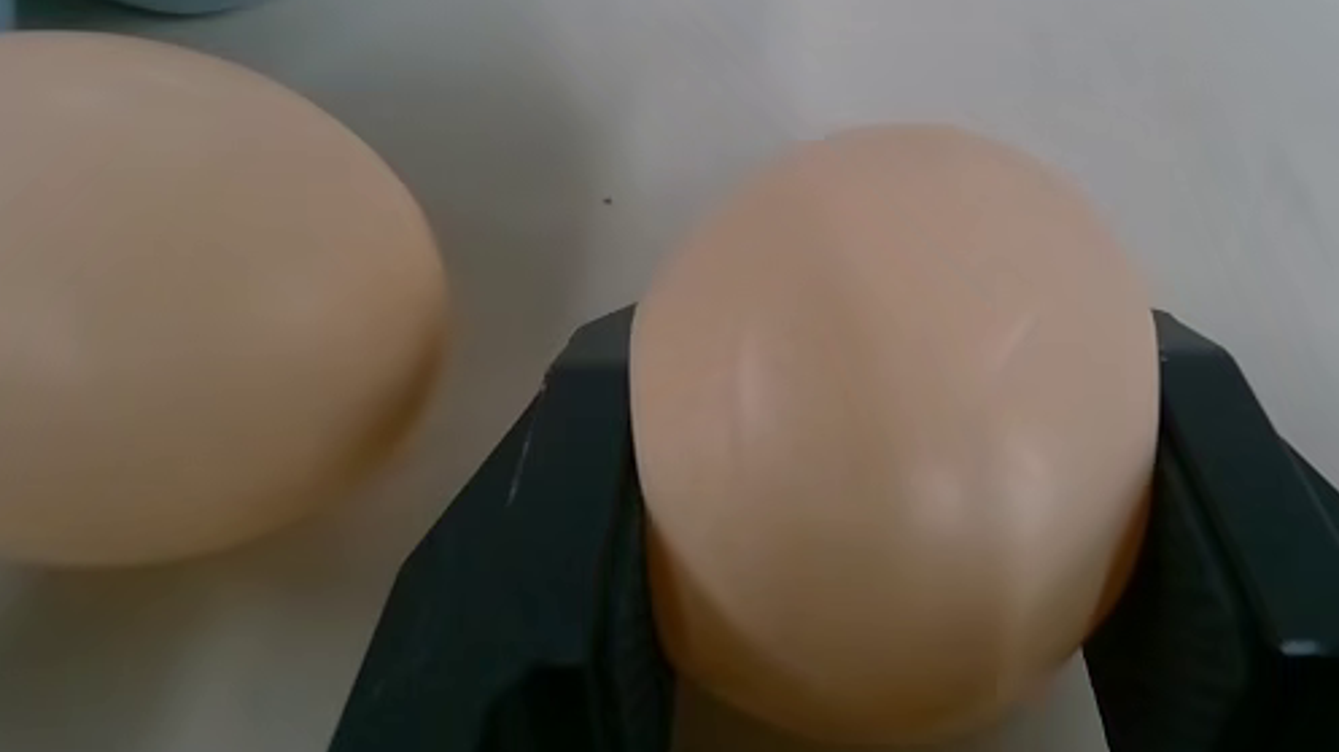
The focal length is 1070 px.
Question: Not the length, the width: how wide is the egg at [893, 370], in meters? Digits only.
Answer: 0.033

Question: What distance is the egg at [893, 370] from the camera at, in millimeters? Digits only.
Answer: 63

